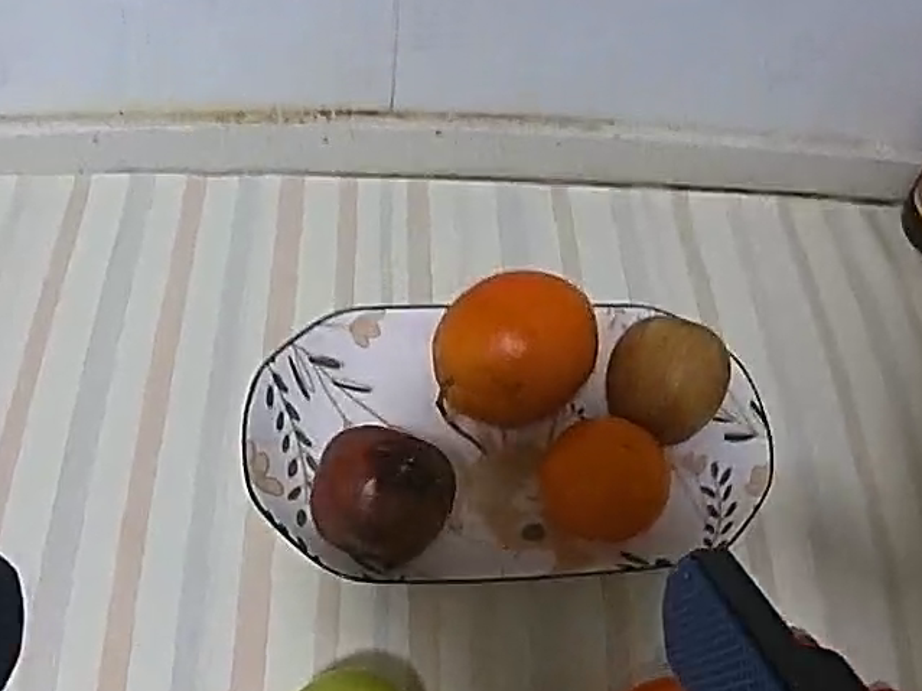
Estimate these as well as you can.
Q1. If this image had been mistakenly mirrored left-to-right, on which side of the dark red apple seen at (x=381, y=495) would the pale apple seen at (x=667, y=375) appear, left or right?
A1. left

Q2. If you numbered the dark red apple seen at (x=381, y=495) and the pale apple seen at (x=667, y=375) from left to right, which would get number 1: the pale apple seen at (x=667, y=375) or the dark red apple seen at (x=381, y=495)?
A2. the dark red apple

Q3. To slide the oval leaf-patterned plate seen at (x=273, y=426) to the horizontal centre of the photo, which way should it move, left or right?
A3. right

